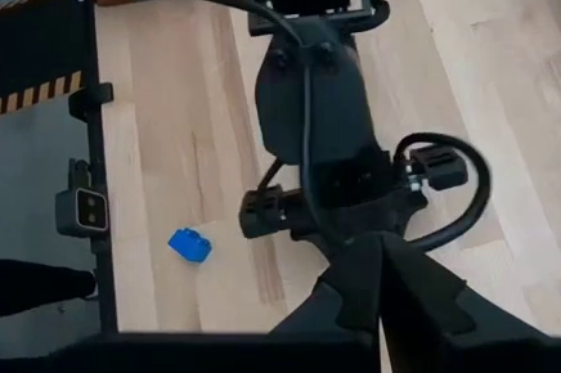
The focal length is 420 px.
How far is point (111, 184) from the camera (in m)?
0.492
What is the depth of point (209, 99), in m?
0.508
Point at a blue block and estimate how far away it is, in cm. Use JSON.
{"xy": [189, 243], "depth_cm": 42.9}
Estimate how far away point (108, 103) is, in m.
0.524
